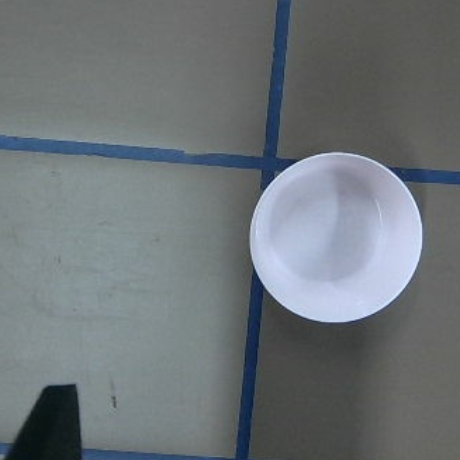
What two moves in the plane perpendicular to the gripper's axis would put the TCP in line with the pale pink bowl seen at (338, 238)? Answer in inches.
right: 2.9 in, then down: 1.6 in
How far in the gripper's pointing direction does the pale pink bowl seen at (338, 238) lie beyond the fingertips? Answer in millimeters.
approximately 337 mm
